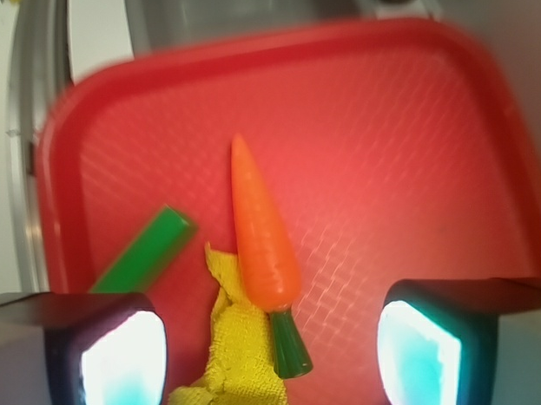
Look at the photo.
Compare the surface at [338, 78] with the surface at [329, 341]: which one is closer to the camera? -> surface at [329, 341]
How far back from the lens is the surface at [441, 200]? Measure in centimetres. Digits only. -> 18.7
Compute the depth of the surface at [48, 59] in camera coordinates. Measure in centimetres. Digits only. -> 17.9
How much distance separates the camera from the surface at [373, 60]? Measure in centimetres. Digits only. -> 19.8
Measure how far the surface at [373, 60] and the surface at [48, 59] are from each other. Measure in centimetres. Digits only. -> 22.6
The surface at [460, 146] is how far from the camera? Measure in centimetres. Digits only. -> 19.5
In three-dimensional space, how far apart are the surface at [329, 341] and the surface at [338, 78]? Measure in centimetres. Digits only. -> 16.8
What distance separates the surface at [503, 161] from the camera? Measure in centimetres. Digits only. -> 19.0
